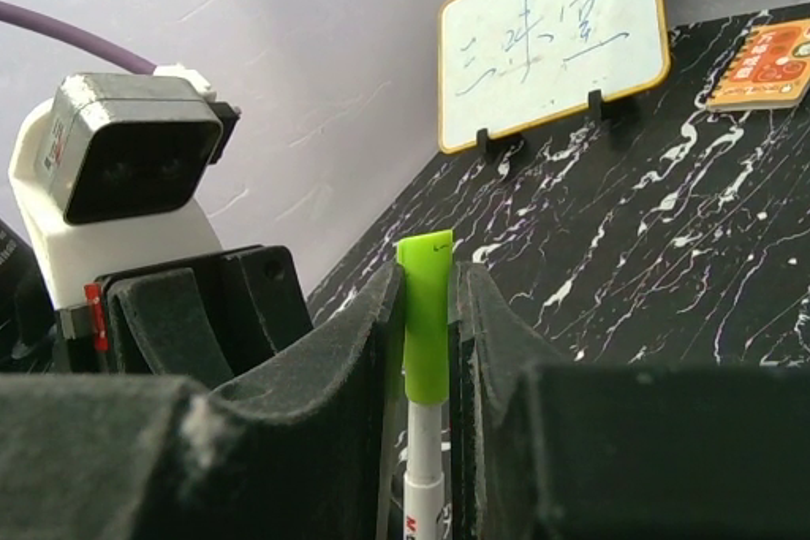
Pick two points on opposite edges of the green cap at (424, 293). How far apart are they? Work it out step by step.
Actual size ≈ 4.1 cm
Opposite edges: (424, 235), (424, 403)
Size in pixels = 403 - 235 = 168 px
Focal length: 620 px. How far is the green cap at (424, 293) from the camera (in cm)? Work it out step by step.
Distance = focal length × actual size / size in pixels = 620 × 4.1 / 168 = 15.1 cm
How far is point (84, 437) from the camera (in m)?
0.031
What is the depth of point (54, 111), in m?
0.175
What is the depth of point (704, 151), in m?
0.498
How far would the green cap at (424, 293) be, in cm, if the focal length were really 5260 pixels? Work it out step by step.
Distance = focal length × actual size / size in pixels = 5260 × 4.1 / 168 = 128.4 cm
